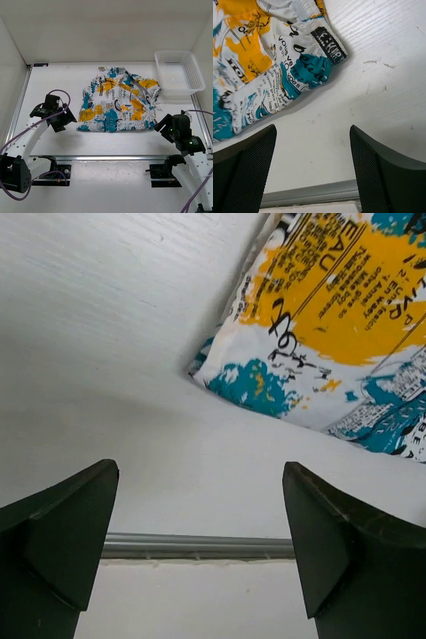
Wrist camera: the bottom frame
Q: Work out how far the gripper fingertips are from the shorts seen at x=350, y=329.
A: 14.2 cm.
